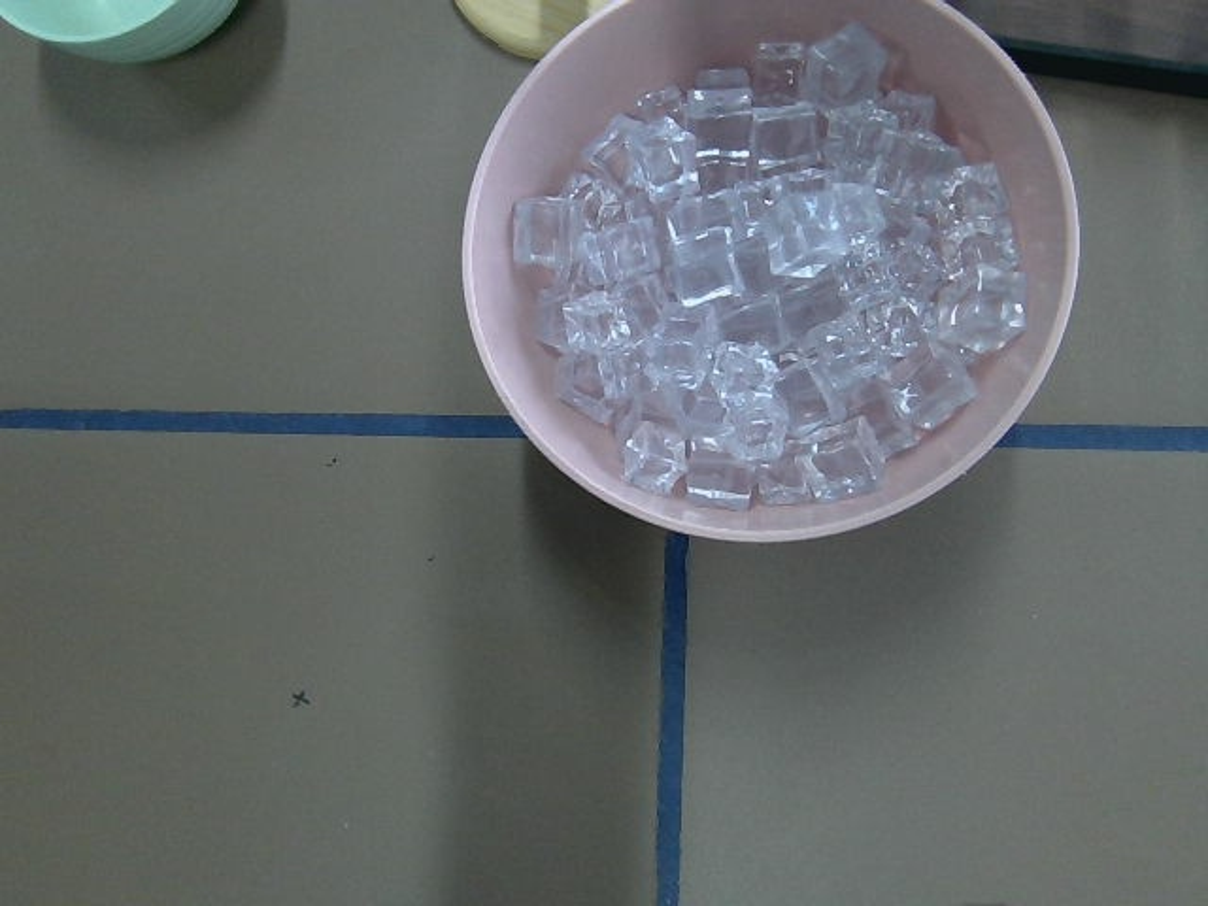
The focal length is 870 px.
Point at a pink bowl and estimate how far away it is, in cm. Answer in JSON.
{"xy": [644, 46], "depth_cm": 32.7}
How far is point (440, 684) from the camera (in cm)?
38.6
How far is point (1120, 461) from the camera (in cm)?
36.0
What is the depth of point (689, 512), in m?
0.311
